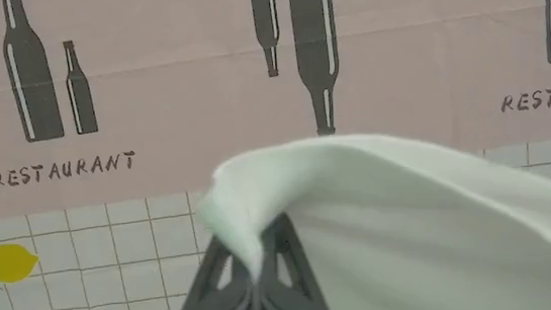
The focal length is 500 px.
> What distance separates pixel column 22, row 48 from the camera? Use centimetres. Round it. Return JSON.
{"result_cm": 50}
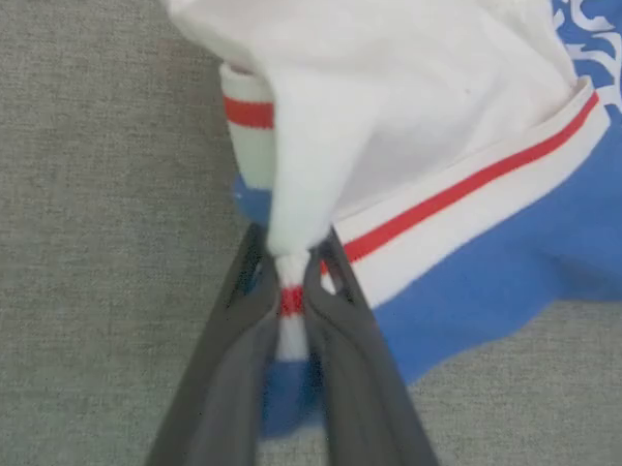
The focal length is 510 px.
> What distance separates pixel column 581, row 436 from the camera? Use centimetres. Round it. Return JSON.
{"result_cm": 20}
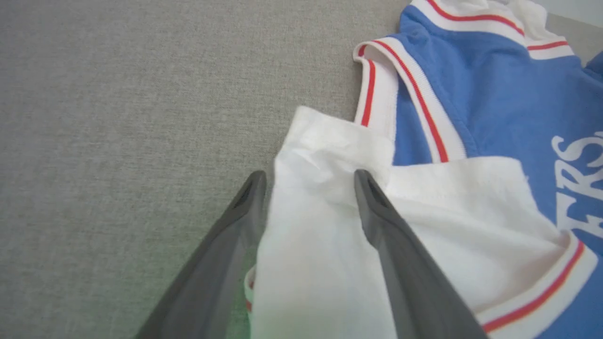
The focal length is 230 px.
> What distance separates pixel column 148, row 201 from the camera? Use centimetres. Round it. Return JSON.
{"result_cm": 11}
